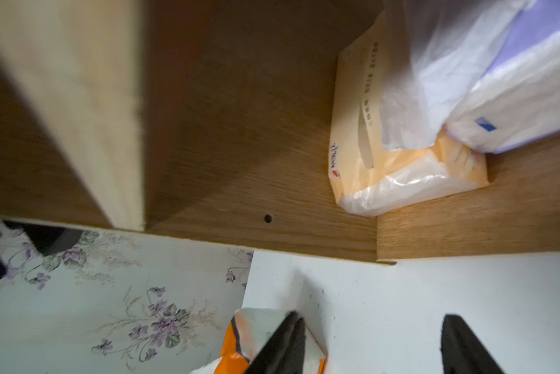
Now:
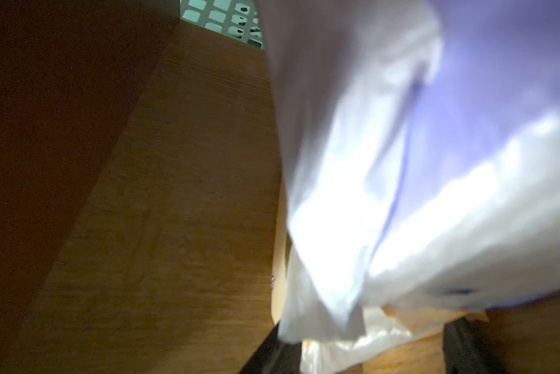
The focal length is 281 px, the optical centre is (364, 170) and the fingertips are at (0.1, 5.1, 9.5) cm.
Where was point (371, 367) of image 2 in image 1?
[390, 213]
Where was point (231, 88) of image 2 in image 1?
out of view
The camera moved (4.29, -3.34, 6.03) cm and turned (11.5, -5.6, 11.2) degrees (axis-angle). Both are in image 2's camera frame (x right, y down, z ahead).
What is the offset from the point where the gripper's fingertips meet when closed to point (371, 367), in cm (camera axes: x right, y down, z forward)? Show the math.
Match in image 1: (390, 213)
Lens distortion: small
With the camera's turn undone = (390, 213) rotated by (-11.5, 5.6, -11.2) degrees = (434, 265)
Shift in y = 265 - 367 = -102 px
Pixels from centre = 265 - 170 = 95 px
Depth = (focal length · move down - pixels from centre · move ahead) / shift = (281 · (-3.34) - 95 · 6.03) / (-102) = (-938.54 - 572.85) / (-102) = -1511.39 / (-102) = 14.8 cm
Right of the camera ≈ 0.4 cm
Down from the camera ≈ 9.7 cm
Offset = (right, down, depth) - fingertips = (0.4, 9.7, 14.8) - (0.1, 5.1, 9.5) = (0.3, 4.6, 5.3) cm
Between the fingers? no
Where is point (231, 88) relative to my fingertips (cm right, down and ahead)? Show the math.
Match in image 1: out of view, so can't triangulate
Estimated depth ≈ 19.1 cm
Right of the camera ≈ -9.1 cm
Down from the camera ≈ -5.2 cm
Offset = (right, down, depth) - fingertips = (-9.1, -5.2, 19.1) - (0.1, 5.1, 9.5) = (-9.2, -10.3, 9.6) cm
Between the fingers? no
